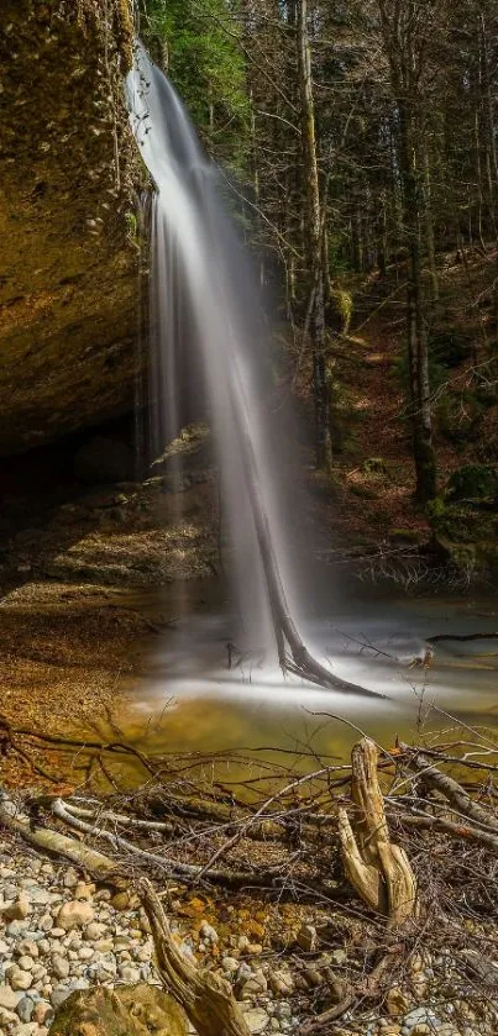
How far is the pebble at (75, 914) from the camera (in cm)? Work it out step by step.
Edge pixels: (56, 916), (94, 916)
Physical size ≈ 15.5 cm
Size in pixels = 94 − 56 = 38 px
Focal length ≈ 630 px
Depth = focal length × physical size / size in pixels = 630 × 15.5 / 38 = 257.0 cm
